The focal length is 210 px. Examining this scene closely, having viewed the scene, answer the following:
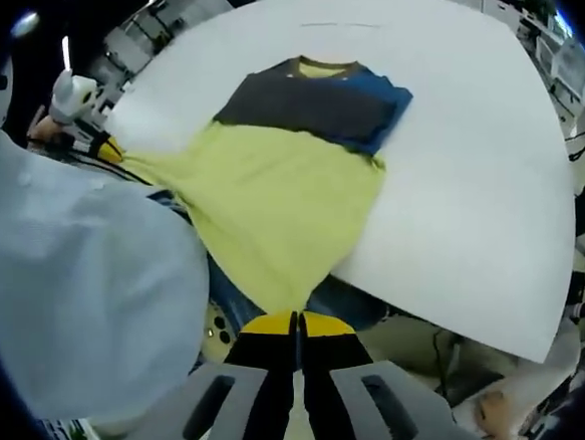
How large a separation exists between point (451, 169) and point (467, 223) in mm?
71

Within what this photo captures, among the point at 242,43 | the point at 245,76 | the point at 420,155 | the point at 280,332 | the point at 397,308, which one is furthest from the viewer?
the point at 242,43

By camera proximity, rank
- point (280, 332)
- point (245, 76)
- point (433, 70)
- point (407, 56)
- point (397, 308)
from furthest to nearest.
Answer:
point (245, 76)
point (407, 56)
point (433, 70)
point (397, 308)
point (280, 332)

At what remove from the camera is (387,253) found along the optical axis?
0.21m

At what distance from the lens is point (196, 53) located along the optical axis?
65.8 cm

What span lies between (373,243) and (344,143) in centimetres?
13.6

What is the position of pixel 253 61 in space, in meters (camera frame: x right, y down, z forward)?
(-0.103, -0.404, 0.427)

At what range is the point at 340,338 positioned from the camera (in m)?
0.08

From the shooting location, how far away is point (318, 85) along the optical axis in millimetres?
311

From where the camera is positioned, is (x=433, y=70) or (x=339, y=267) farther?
(x=433, y=70)

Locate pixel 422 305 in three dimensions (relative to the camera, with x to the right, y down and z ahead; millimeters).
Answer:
(135, 90, 178)

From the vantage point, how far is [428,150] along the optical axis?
22.2 centimetres

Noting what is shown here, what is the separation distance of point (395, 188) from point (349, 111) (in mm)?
135

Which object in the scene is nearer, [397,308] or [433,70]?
[397,308]

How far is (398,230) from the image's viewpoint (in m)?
0.21

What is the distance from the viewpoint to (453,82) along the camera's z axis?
232 millimetres

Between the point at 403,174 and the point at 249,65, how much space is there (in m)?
0.46

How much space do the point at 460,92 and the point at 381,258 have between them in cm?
31.5

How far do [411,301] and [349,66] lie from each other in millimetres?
385

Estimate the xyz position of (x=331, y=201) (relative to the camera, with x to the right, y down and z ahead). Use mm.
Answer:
(44, -21, 237)

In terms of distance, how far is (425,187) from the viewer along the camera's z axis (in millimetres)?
212

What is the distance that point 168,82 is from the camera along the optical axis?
2.083 ft

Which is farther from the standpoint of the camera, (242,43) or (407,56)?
(242,43)
